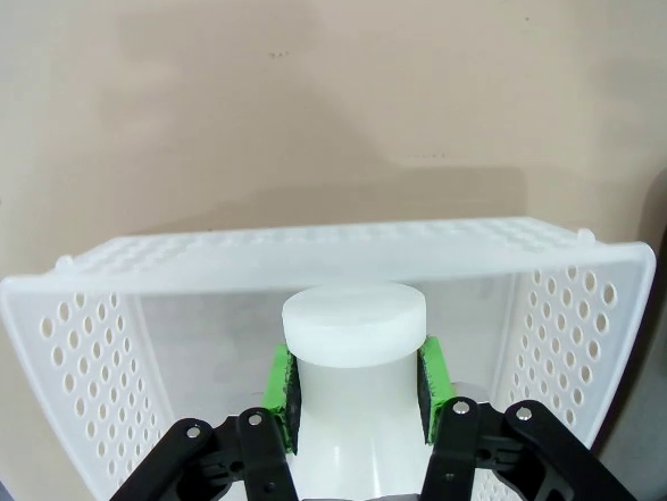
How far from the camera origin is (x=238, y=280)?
0.337 feet

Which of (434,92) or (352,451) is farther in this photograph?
(434,92)

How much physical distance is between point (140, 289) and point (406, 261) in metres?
0.07

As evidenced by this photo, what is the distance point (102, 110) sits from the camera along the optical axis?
14.8 centimetres

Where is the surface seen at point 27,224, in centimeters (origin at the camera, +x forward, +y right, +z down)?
(16.3, -15.0, -1.3)

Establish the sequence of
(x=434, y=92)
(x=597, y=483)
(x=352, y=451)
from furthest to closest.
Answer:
(x=434, y=92) > (x=352, y=451) > (x=597, y=483)

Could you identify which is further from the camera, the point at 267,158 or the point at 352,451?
the point at 267,158

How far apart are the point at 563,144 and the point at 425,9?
0.09 m

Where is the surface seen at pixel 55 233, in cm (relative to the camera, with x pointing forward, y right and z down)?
(16.6, -13.3, -0.8)

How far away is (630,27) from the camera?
144 mm

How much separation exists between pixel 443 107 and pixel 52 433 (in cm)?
29.9

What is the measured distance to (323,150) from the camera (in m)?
0.16

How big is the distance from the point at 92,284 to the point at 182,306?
0.08 metres

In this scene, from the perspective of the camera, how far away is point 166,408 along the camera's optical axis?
20.1 centimetres

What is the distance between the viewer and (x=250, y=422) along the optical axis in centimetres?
10.5

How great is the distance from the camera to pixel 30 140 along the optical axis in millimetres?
149

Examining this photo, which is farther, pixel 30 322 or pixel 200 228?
pixel 200 228

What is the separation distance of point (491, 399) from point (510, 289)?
70 mm

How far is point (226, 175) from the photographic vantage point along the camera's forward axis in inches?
6.41

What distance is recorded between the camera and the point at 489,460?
0.323 feet

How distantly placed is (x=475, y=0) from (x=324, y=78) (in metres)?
0.07

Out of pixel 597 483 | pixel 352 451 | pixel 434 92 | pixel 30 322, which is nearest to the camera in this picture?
pixel 597 483

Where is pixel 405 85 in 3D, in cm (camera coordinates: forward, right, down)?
(15.4, 2.8, -6.6)
